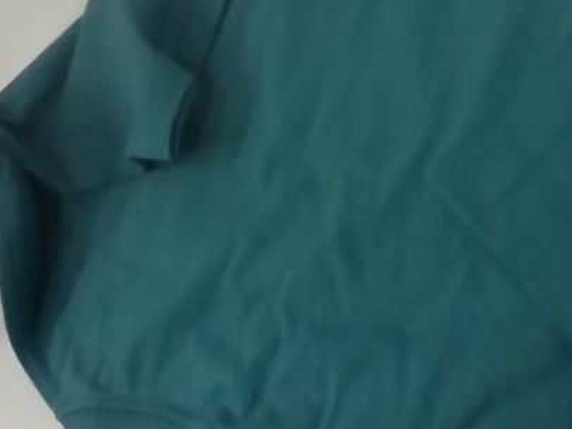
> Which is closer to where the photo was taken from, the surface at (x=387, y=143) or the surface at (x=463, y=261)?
The surface at (x=463, y=261)
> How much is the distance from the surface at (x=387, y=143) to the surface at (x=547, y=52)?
6.6 centimeters
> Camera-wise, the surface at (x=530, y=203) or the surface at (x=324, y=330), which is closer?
The surface at (x=530, y=203)
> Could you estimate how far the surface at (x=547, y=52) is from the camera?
27.8 centimeters
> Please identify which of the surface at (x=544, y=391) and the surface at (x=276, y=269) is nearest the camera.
The surface at (x=544, y=391)
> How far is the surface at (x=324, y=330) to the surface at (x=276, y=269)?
3.8 centimeters
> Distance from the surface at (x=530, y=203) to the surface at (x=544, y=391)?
5.9 centimeters
